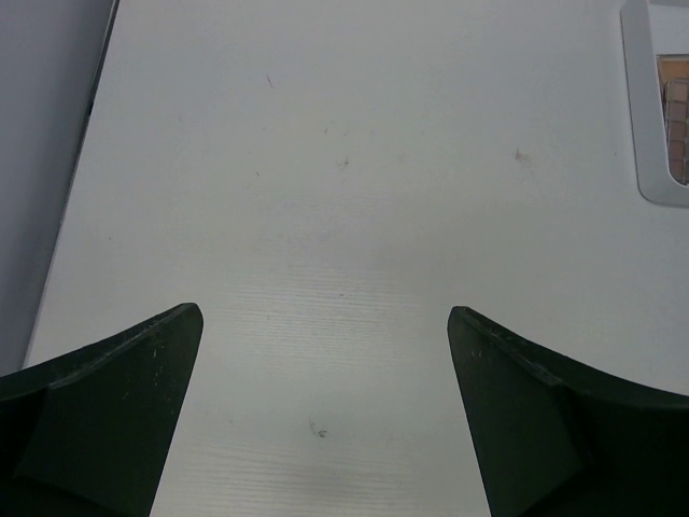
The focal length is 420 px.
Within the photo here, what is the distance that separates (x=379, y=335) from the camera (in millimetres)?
406

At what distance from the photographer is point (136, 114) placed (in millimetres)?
462

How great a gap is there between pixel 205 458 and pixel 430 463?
0.20 metres

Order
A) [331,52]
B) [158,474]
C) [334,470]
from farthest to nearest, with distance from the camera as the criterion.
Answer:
[331,52]
[334,470]
[158,474]

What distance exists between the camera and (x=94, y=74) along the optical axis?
1.605ft

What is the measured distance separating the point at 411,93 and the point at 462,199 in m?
0.14

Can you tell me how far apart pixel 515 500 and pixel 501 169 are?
1.357 feet

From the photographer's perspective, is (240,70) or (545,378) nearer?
(545,378)

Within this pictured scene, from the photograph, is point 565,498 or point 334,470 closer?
point 565,498

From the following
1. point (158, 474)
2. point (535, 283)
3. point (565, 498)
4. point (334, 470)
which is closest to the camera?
point (565, 498)

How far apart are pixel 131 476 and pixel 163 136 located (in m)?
0.43

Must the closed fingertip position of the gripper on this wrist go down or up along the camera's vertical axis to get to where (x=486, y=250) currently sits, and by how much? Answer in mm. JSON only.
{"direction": "up", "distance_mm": 32}

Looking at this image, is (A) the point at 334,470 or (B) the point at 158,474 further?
(A) the point at 334,470

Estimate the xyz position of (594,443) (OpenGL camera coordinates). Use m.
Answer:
(0.040, -0.028, -0.065)

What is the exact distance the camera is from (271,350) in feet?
1.32

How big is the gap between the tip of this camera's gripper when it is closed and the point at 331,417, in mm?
268

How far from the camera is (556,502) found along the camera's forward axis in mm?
79

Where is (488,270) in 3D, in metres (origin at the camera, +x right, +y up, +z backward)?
(0.149, -0.006, -0.424)

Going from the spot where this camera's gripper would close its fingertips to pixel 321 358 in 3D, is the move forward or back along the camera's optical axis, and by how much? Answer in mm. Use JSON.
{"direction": "forward", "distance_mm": 251}

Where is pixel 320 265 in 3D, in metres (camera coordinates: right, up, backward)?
(-0.020, 0.000, -0.422)

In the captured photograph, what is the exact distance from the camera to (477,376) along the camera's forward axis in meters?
0.12

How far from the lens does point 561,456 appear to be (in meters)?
0.07

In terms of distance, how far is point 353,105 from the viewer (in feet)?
1.54

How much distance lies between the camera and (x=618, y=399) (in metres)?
0.07

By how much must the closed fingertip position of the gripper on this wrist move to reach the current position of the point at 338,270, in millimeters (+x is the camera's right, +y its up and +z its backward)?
(4, 11, -272)

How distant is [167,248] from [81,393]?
0.37 metres

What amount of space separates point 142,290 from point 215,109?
0.697 feet
